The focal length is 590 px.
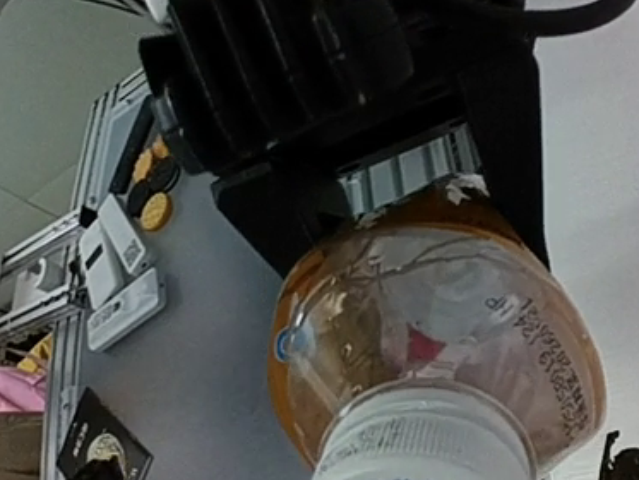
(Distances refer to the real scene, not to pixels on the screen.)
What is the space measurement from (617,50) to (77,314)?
0.677 m

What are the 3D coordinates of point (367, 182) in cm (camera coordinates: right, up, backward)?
(1.3, 1.5, -15.3)

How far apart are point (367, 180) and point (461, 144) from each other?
0.026 metres

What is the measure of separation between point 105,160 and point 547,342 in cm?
82.4

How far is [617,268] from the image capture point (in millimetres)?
362

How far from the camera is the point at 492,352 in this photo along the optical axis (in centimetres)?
9.4

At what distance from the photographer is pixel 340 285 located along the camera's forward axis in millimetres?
112

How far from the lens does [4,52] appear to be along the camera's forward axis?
4.069 ft

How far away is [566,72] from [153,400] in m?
0.500

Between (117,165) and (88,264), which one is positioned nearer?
(88,264)

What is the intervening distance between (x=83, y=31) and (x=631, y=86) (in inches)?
46.81

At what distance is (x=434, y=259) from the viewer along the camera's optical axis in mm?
105

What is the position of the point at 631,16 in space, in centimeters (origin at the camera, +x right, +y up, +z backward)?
(25.8, 18.4, -41.6)

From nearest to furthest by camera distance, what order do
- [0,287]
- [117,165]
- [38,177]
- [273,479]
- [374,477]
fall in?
[374,477], [273,479], [117,165], [0,287], [38,177]

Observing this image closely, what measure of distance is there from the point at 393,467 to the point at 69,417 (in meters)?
0.700

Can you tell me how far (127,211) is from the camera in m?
0.717

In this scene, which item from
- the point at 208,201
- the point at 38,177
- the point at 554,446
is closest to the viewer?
the point at 554,446

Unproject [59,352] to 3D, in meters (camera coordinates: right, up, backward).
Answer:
(-0.345, -0.151, -0.723)

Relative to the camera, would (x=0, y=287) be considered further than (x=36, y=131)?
No

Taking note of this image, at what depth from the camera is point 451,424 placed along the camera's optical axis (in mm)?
68

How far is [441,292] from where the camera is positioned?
10.1 centimetres

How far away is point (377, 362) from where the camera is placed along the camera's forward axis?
99 millimetres

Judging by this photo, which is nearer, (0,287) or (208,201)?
(208,201)
